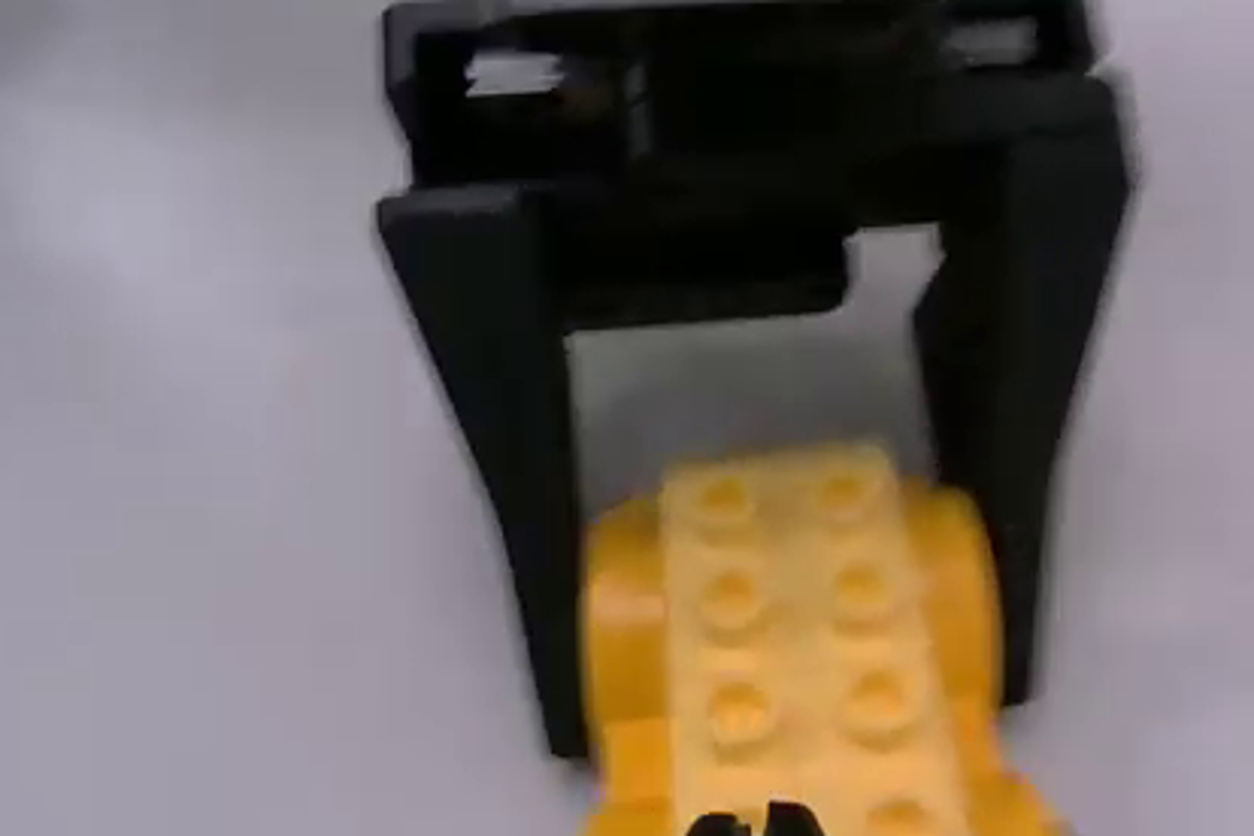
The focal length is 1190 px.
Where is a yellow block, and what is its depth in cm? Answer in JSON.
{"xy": [789, 616], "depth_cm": 15.1}
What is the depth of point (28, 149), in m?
0.308
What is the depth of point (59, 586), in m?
0.203
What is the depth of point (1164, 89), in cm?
30.8
